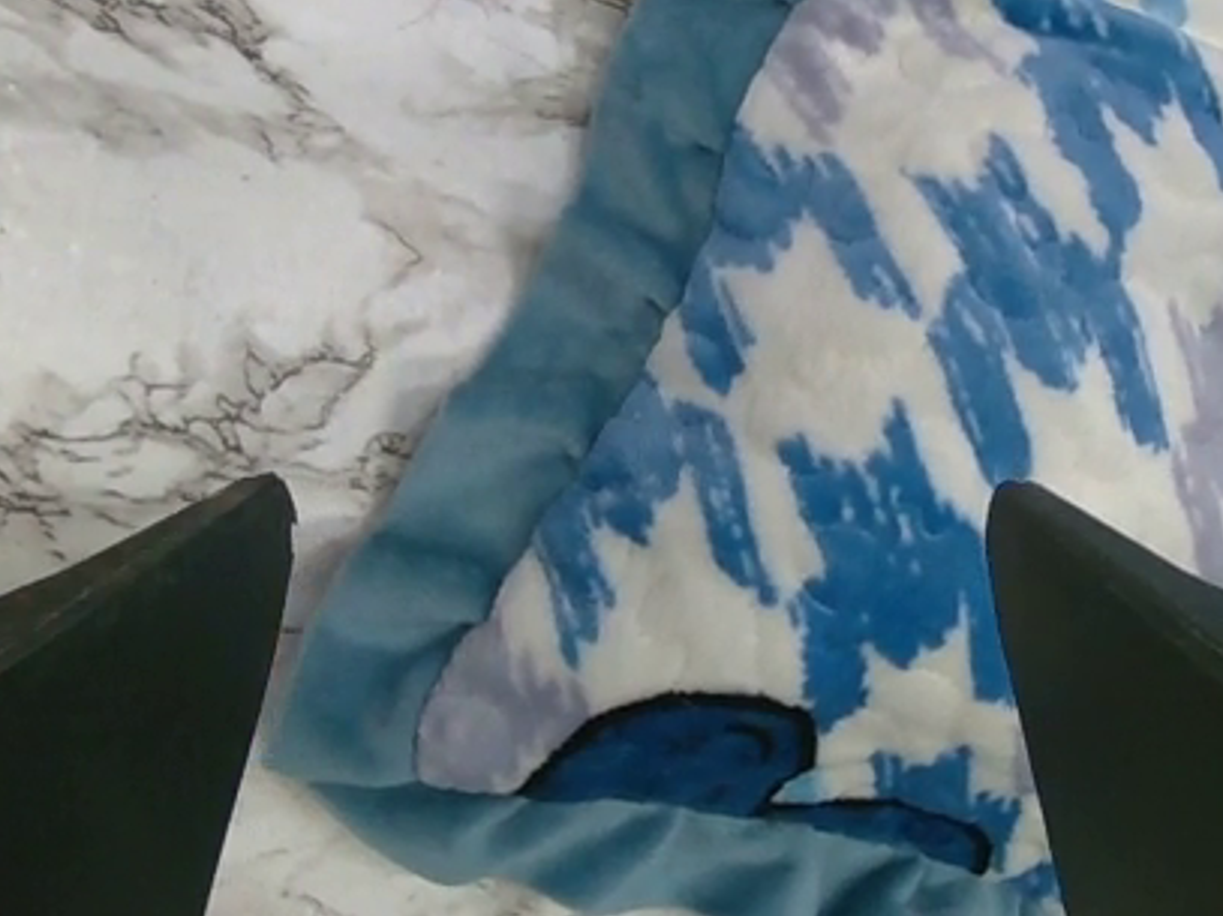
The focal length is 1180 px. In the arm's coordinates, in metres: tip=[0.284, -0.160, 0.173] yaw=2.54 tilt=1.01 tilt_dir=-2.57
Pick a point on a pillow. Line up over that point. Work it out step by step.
Pillow: pixel (1125, 118)
Where the gripper would land: (322, 450)
Gap right in the image ≈ 0.177 m
Gap up in the image ≈ 0.084 m
Image right, in the arm's axes = (cos(yaw), sin(yaw)) = (cos(2.54), sin(2.54)) = (-0.824, 0.566)
Image up, in the arm's axes = (-sin(yaw), cos(yaw)) = (-0.566, -0.824)
Move = gap right × image right + gap up × image up = 0.177 × (-0.824, 0.566) + 0.084 × (-0.566, -0.824) = (-0.193, 0.031) m
Target = tip + move = (0.284, -0.160) + (-0.193, 0.031) = (0.091, -0.129) m
Length of the move = √((-0.193)² + 0.031²) = 0.195 m
Already lined up (within 0.02 m)? 0.195 ≥ 0.02, so no
